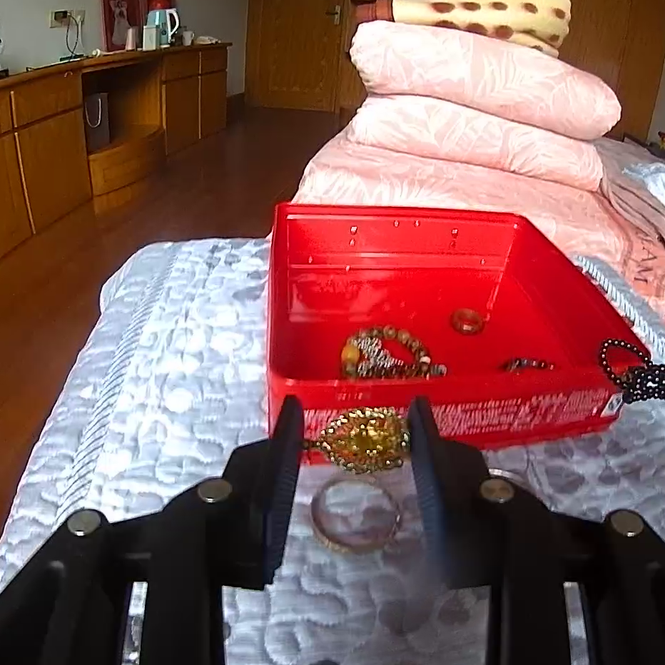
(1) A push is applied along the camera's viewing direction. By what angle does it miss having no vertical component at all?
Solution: 38°
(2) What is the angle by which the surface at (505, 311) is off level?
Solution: 2°
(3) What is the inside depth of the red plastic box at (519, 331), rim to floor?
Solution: 65 millimeters
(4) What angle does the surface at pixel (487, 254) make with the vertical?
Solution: 2°
